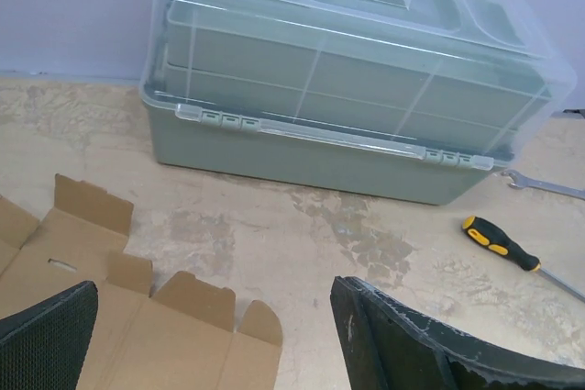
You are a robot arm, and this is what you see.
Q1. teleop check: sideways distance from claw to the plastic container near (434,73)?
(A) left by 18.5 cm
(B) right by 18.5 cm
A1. B

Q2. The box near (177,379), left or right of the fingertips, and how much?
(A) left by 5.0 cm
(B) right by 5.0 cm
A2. A

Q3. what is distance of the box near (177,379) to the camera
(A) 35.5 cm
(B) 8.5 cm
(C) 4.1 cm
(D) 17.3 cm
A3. A

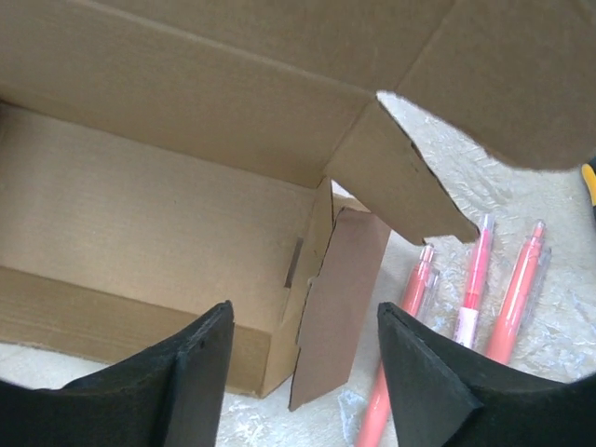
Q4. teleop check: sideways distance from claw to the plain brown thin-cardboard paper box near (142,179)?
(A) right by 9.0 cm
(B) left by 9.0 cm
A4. B

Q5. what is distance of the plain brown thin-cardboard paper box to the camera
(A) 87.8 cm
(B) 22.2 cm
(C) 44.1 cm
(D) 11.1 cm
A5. B

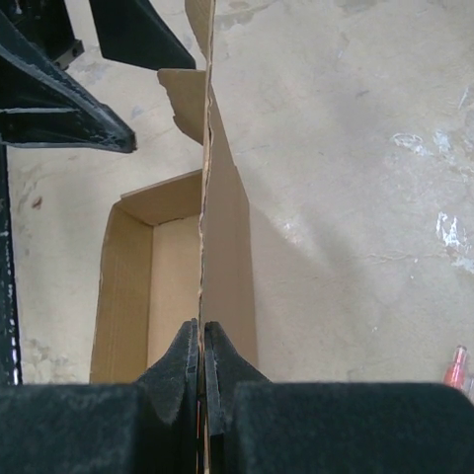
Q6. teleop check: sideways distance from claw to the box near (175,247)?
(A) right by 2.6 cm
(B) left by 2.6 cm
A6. B

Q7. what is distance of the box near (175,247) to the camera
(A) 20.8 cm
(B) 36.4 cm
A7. B

